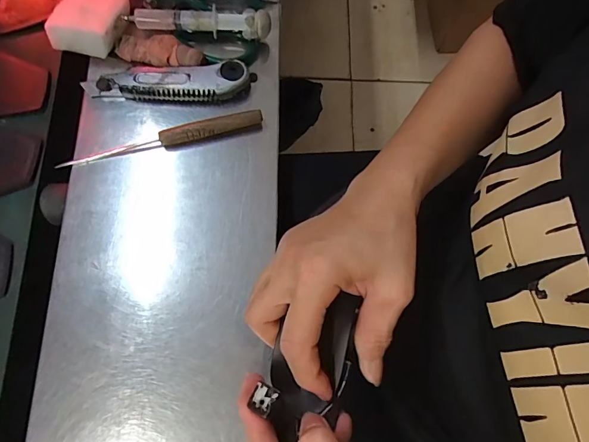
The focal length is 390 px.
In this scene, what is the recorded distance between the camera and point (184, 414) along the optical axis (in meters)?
0.323

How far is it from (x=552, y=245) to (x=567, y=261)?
0.033 ft

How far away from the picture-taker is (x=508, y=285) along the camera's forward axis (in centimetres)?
20.7

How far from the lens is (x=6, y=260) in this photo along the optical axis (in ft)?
1.215

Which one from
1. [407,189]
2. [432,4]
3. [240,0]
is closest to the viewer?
[407,189]

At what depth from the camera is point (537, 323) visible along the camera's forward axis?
7.71 inches

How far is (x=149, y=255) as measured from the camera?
36.0 centimetres

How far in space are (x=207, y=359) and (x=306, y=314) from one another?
0.159 metres

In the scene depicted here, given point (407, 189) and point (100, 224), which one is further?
point (100, 224)

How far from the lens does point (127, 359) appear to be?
0.331 m

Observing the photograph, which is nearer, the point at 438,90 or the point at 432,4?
the point at 438,90

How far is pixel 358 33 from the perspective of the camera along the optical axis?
1419 mm

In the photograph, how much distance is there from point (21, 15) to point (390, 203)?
0.469m

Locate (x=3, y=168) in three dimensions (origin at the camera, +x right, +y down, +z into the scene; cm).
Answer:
(-28.6, -5.1, 38.7)

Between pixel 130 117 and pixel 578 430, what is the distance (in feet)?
1.376

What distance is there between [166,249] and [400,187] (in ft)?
0.722

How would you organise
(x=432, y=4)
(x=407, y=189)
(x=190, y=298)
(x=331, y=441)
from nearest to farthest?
(x=331, y=441), (x=407, y=189), (x=190, y=298), (x=432, y=4)

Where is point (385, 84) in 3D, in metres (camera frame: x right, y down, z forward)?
(0.326, -0.489, 1.410)

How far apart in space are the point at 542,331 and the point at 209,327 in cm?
25.0

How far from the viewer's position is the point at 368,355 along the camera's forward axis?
0.785 feet

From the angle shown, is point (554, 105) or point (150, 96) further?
point (150, 96)

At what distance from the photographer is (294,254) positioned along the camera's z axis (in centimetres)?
23.5

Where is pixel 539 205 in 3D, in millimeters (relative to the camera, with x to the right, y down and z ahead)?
(123, -8, 198)
